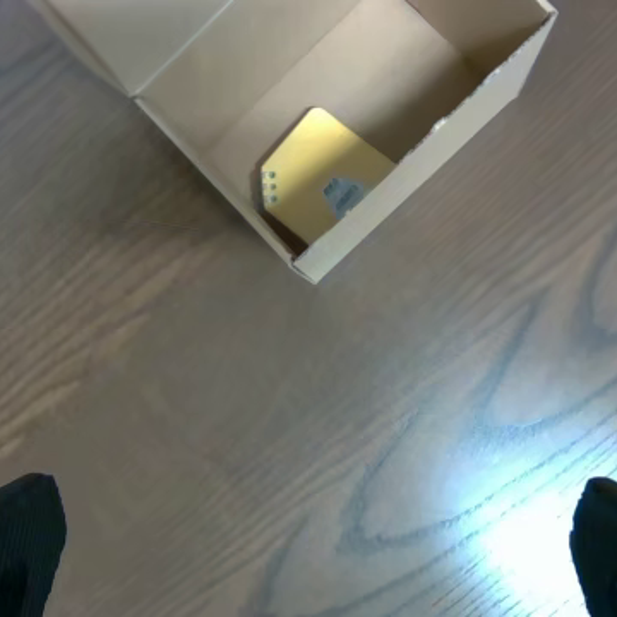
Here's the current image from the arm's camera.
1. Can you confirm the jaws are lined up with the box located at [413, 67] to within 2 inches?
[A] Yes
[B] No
B
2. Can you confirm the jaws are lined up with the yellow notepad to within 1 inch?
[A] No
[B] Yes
B
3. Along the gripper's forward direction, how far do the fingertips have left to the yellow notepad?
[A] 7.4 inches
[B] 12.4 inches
B
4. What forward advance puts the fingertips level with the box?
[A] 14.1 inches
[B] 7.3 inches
A
